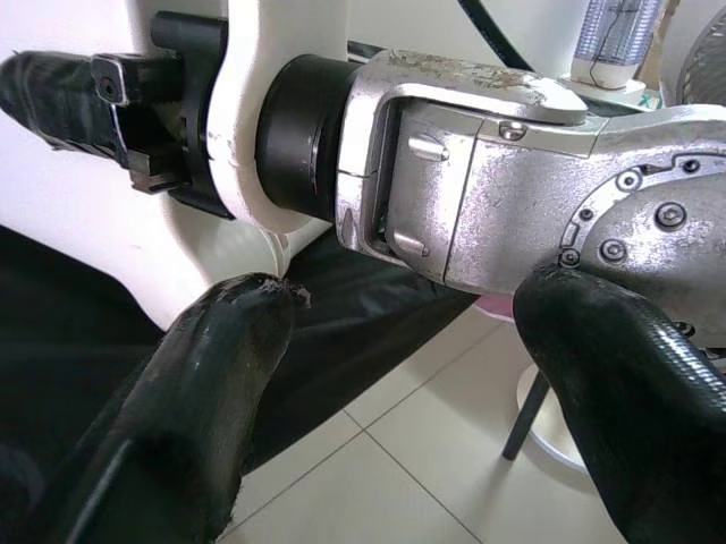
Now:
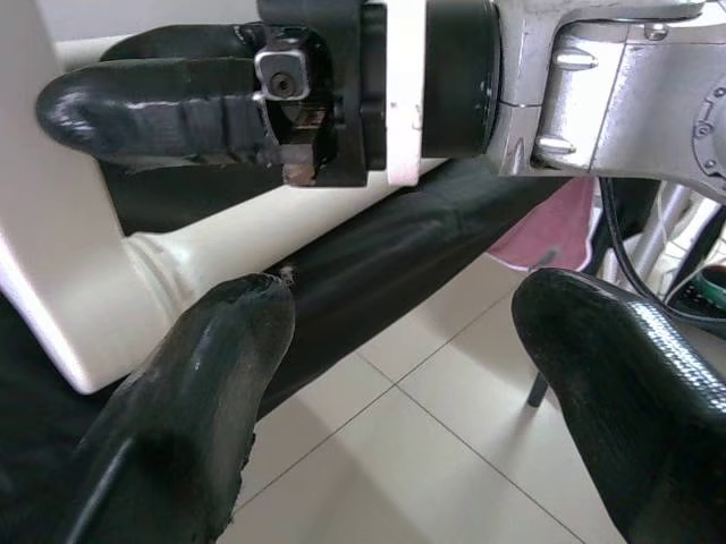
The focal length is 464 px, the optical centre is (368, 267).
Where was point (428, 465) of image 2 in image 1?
[395, 521]
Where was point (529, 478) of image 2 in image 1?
[502, 540]
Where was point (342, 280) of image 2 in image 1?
[291, 350]
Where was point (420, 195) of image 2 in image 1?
hidden
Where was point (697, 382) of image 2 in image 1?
on the gripper
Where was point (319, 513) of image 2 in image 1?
out of view
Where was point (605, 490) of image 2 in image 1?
on the gripper
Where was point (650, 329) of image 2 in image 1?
on the gripper
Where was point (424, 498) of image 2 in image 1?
out of view
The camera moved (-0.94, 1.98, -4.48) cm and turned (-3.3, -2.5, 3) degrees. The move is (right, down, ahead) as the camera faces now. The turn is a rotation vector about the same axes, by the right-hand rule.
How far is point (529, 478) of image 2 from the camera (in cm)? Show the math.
Same point in image 1: (502, 540)
Lens distortion: small
With the camera's turn undone = (502, 540) rotated by (3.3, 2.5, -3) degrees = (533, 501)
Shift in y = 501 - 478 = 23 px
Pixels from centre = 501 - 267 = 234 px
Depth = (focal length * move down - pixels from centre * move ahead) / shift = (464 * 1.98 - 234 * (-4.48)) / 23 = (918.72 - (-1048.32)) / 23 = 1967.04 / 23 = 85.5 cm
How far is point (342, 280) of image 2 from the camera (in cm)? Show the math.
Same point in image 1: (291, 350)
Lens distortion: small
With the camera's turn undone = (291, 350) rotated by (3.3, 2.5, -3) degrees = (316, 326)
Shift in y = 326 - 280 = 46 px
Pixels from centre = 326 - 267 = 59 px
Depth = (focal length * move down - pixels from centre * move ahead) / shift = (464 * 1.98 - 59 * (-4.48)) / 46 = (918.72 - (-264.32)) / 46 = 1183.04 / 46 = 25.7 cm
